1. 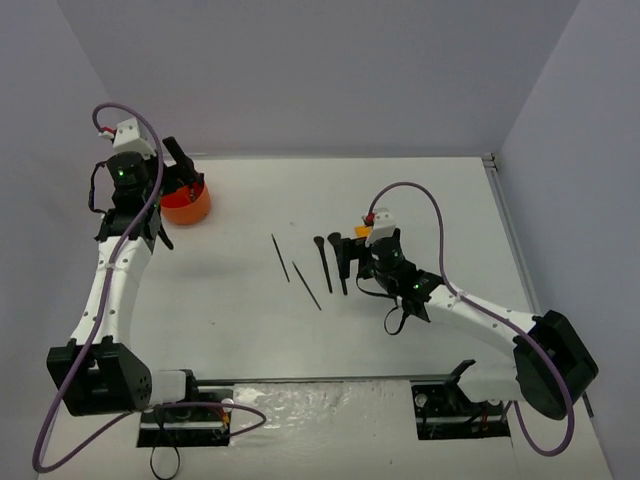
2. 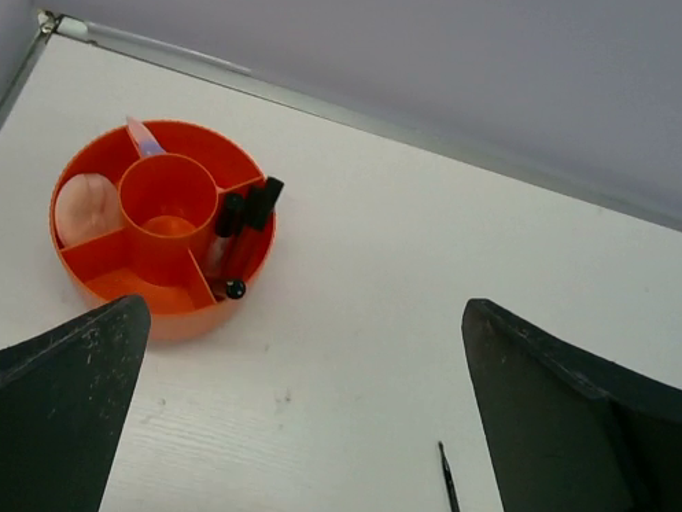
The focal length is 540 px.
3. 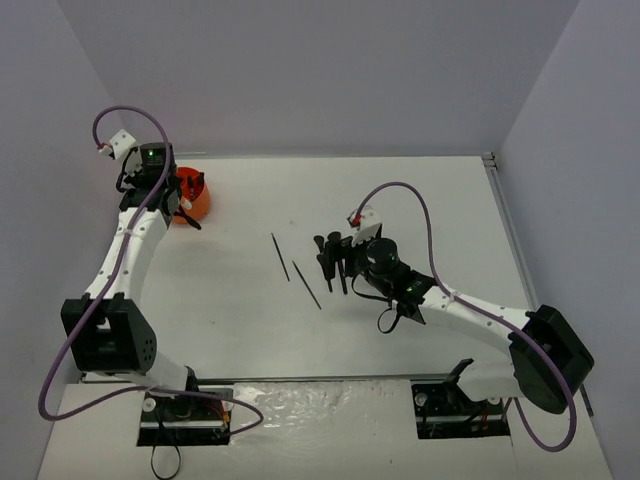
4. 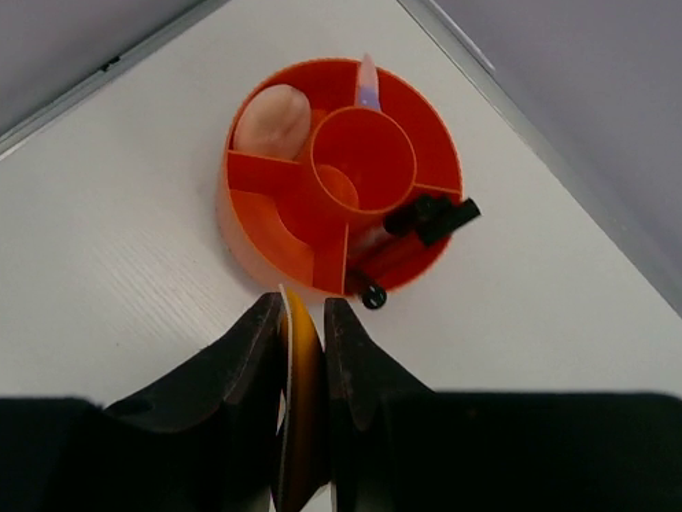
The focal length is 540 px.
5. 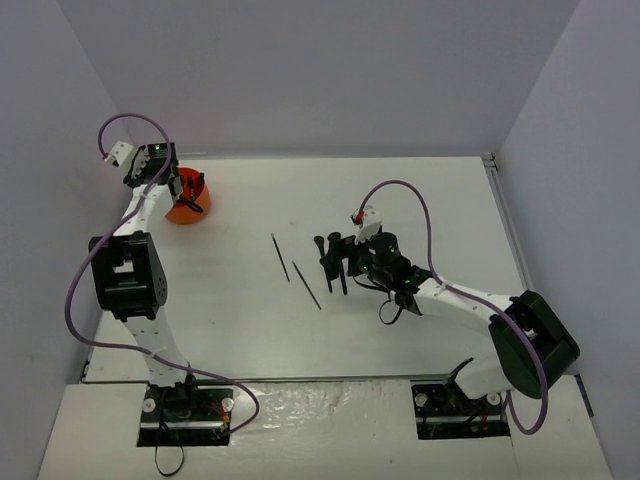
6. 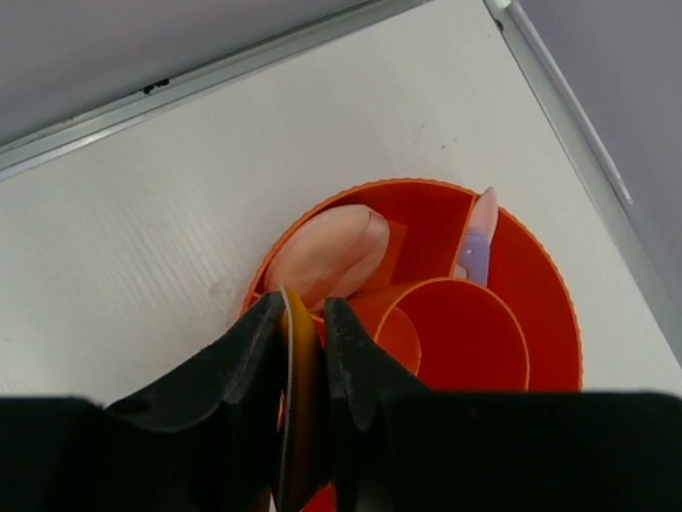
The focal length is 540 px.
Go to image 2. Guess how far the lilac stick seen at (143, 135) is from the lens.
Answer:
14.8 inches
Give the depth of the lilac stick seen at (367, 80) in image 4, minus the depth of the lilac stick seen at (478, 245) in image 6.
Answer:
3.9 inches
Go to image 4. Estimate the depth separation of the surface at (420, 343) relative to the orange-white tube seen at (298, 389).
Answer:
12.1 inches
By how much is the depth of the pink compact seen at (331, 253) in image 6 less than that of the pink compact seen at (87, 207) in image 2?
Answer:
5.6 inches
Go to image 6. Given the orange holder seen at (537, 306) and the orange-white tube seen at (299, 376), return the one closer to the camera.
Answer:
The orange-white tube
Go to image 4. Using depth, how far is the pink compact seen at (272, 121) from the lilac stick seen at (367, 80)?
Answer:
2.5 inches
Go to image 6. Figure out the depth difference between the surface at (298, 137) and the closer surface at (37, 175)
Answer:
1.6 inches
